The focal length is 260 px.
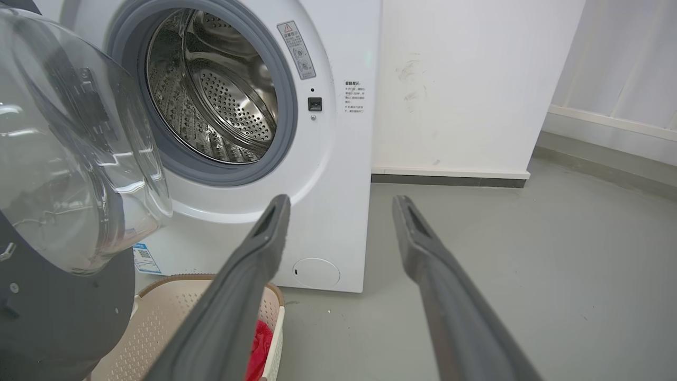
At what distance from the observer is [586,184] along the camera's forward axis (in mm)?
1108

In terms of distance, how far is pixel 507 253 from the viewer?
793 millimetres

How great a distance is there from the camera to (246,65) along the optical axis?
2.490 feet

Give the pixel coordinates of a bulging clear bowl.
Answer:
[68, 158]

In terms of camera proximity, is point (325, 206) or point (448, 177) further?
point (448, 177)

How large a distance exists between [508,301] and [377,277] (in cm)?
33.3

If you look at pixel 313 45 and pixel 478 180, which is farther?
pixel 478 180

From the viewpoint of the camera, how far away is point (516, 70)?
0.860 m

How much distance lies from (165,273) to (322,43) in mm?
689

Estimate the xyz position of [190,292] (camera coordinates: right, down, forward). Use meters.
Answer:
(-0.320, 0.219, 0.555)

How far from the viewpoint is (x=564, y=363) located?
0.524 metres

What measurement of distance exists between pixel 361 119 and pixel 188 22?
0.655 m

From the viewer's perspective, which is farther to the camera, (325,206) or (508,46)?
(508,46)

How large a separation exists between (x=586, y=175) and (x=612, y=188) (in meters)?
0.110

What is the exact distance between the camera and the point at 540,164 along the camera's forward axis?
1.268m

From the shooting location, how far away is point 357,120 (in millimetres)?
413

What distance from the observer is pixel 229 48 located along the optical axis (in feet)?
2.430

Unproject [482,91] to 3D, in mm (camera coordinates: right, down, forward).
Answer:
(501, -347, 908)
